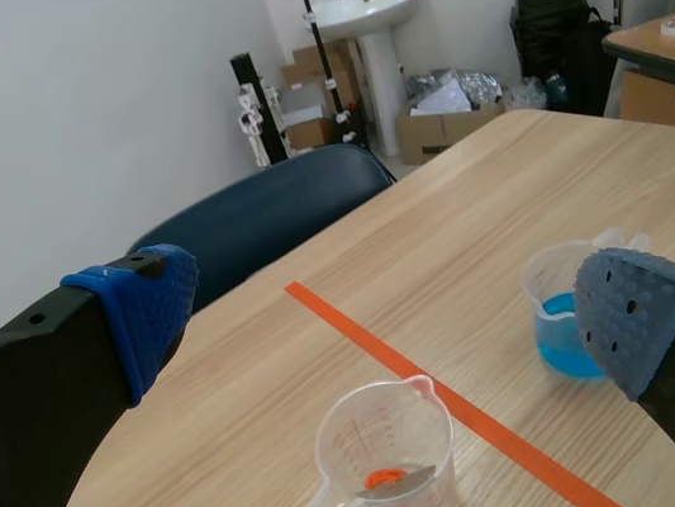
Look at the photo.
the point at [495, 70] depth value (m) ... 2.5
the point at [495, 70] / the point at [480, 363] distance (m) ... 2.3
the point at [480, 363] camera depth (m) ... 0.5
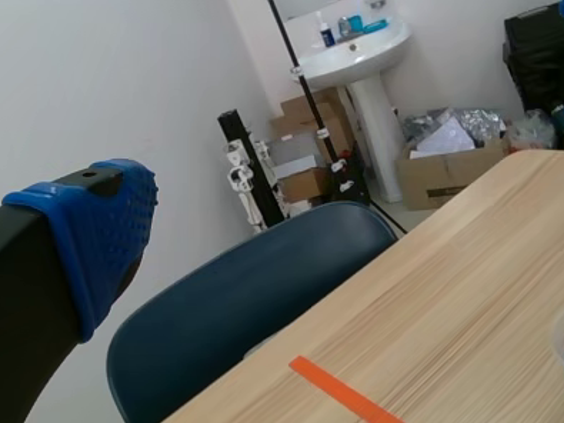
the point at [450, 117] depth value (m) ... 2.5
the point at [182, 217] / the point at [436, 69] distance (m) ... 1.4
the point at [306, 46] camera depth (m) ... 2.7
